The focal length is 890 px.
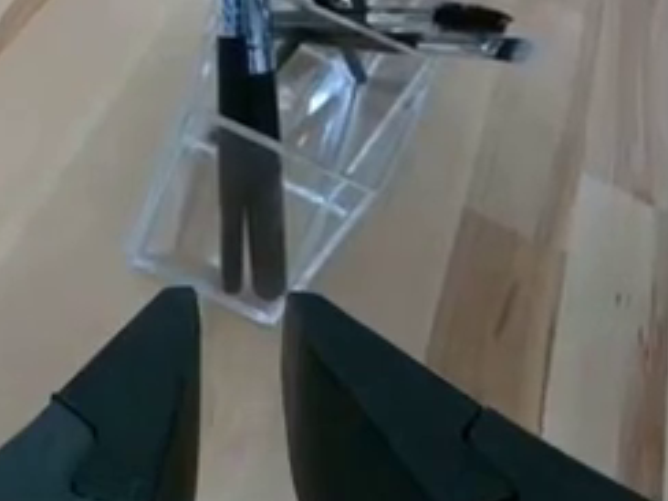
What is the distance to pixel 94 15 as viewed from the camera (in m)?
0.332

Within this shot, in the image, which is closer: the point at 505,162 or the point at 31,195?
the point at 31,195

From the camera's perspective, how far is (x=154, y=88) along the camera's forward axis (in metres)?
0.323

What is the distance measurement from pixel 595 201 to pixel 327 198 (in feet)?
0.395

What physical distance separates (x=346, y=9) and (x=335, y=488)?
21.6 cm

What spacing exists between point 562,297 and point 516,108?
0.305 feet

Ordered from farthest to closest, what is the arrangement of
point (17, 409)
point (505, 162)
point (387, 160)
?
point (505, 162) > point (387, 160) > point (17, 409)

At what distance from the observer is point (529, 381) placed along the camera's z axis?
31.9 cm

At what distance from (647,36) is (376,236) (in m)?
0.219

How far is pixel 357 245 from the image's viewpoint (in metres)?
0.322

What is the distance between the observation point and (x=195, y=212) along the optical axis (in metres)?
0.300

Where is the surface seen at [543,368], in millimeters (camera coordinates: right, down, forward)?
(70, 40, 325)

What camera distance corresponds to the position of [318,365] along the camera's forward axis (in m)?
0.090

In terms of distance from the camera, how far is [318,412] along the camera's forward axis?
91 mm

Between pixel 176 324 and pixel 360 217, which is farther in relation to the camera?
pixel 360 217

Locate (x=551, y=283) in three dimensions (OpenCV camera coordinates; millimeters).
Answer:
(78, 11, 348)

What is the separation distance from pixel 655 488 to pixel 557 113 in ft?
0.536

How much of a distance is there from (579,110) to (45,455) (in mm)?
378

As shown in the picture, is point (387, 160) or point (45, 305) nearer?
point (45, 305)

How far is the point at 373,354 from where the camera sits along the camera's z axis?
90 millimetres

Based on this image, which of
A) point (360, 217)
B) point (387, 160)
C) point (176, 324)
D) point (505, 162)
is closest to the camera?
point (176, 324)

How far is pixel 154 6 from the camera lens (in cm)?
34.6

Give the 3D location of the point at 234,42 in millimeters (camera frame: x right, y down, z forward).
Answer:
(-28, -58, 243)
